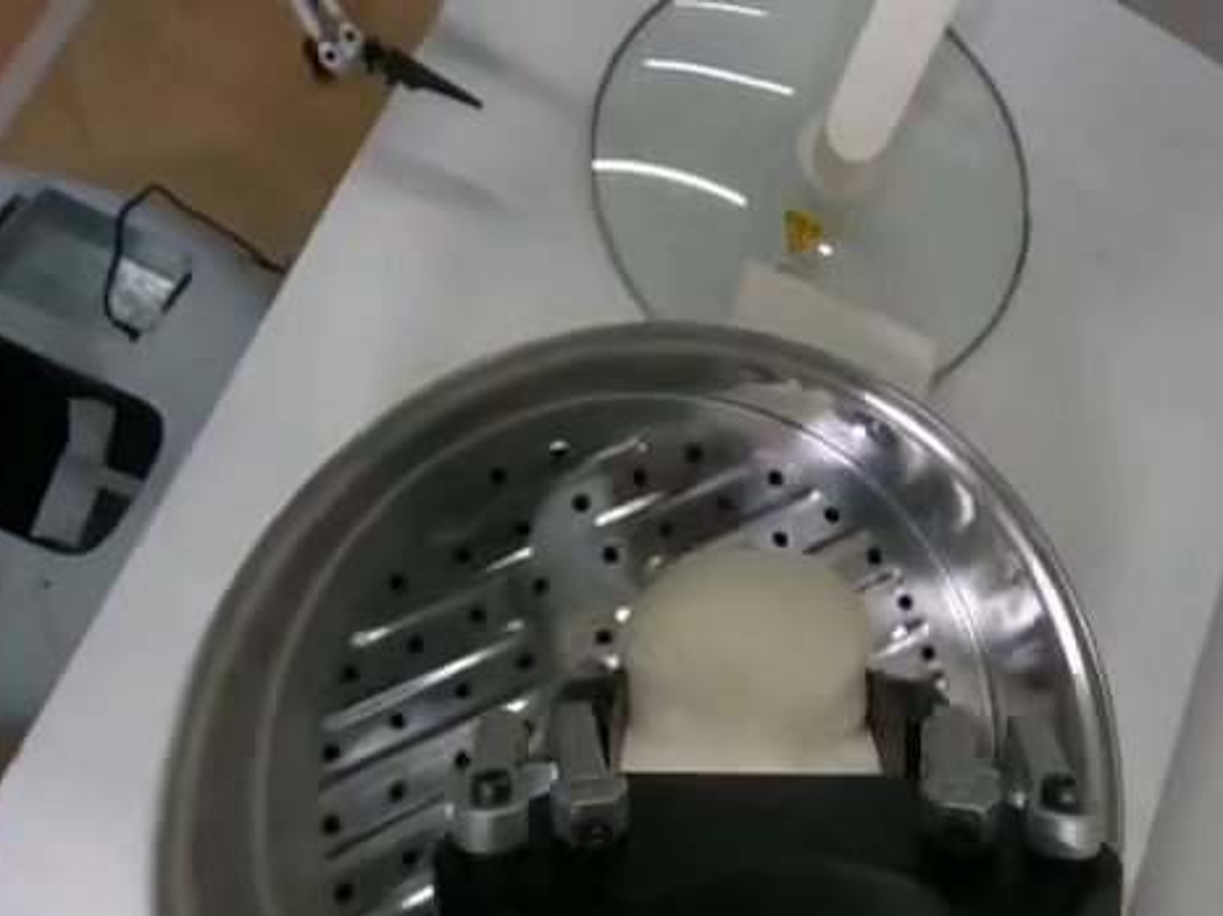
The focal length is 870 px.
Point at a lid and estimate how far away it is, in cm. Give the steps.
Location: (724, 75)
Endpoints: (594, 126), (1025, 210)
Apparent span = √((1025 − 594)² + (210 − 126)²) = 439 px
Real span ≈ 28.7 cm
Distance = focal length × real span ÷ apparent span = 870 × 28.7 ÷ 439 = 56.9 cm
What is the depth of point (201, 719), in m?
0.24
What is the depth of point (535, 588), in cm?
33.1
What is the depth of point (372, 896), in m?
0.30
